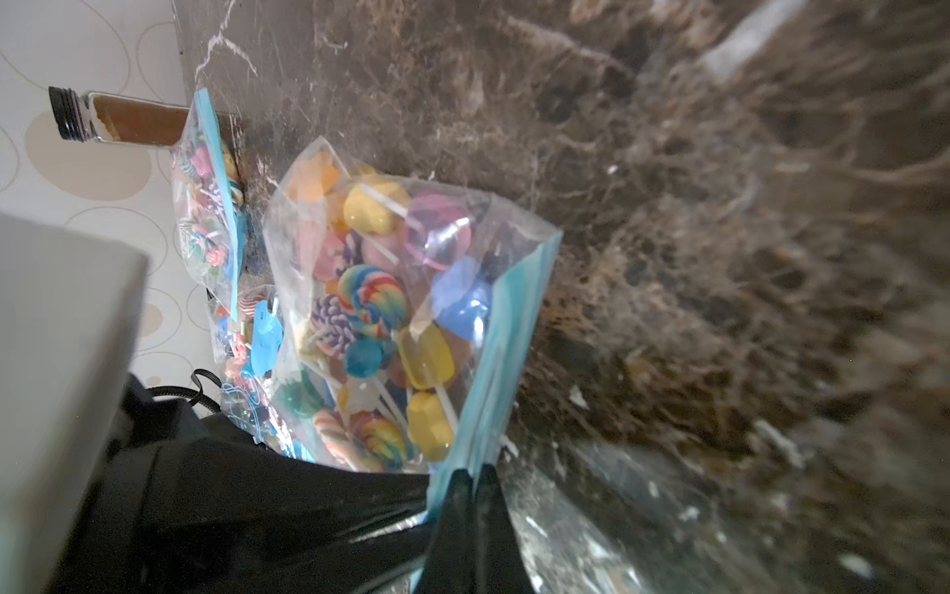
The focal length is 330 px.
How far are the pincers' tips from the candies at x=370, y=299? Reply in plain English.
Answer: Straight-line range from the fingertips to the candies at x=370, y=299: 6.6 cm.
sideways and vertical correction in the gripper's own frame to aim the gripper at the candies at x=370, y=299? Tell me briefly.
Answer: The gripper should go 3.8 cm left and 3.3 cm up.
